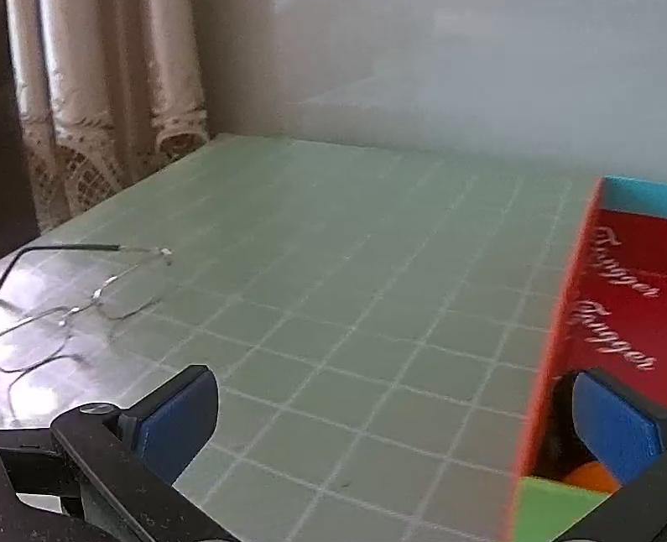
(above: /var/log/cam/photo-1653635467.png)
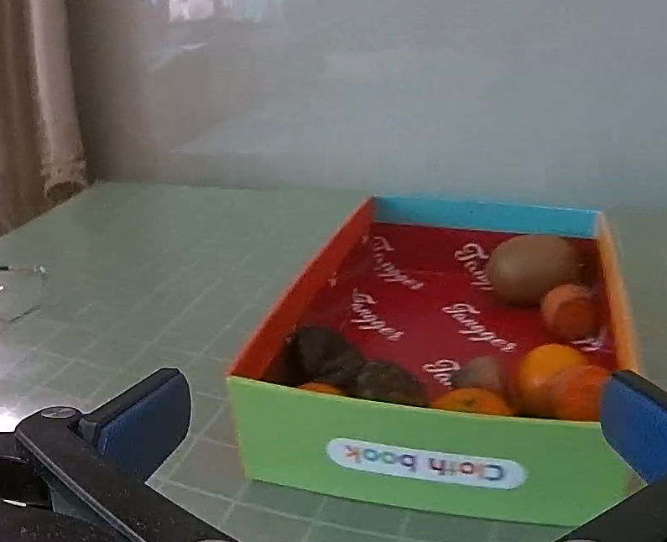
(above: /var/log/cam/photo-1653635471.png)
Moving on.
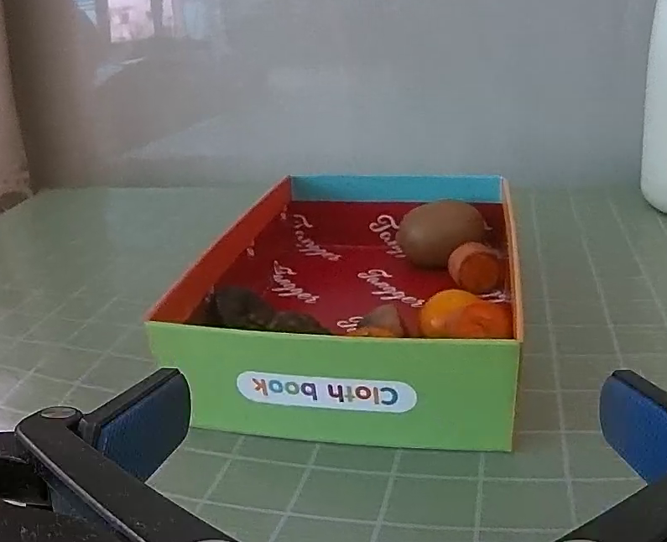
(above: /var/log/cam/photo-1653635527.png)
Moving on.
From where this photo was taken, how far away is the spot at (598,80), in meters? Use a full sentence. From the viewpoint of this photo, the spot at (598,80) is 0.566 m away.
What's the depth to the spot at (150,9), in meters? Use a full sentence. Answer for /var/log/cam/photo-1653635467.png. The spot at (150,9) appears at a camera distance of 0.594 m.
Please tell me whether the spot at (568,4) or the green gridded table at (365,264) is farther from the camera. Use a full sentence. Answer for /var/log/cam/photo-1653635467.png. In terms of distance to the camera, between the spot at (568,4) and the green gridded table at (365,264) the larger belongs to the spot at (568,4).
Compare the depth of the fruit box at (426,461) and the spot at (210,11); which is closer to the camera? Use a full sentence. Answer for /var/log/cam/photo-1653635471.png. From the camera's viewpoint, the closer of the fruit box at (426,461) and the spot at (210,11) is the fruit box at (426,461).
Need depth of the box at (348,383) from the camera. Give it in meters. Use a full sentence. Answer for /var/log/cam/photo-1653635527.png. The estimated depth of the box at (348,383) from the camera is 0.262 m.
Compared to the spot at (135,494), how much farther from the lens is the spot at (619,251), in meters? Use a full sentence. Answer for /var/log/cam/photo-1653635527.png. The distance from the camera to the spot at (619,251) exceeds that to the spot at (135,494) by 0.368 m.
